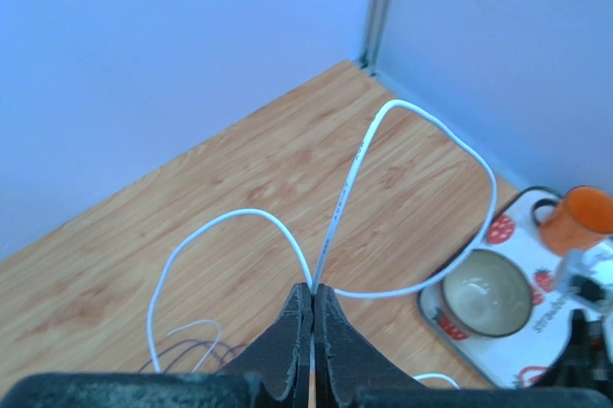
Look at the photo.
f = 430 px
Moving sideways at a steady speed, the orange mug would exit the picture slowest by heading which way, right or left?
Answer:
left
Would the orange mug be on the left or right hand side of a person looking over the camera's shoulder?
Answer:
right
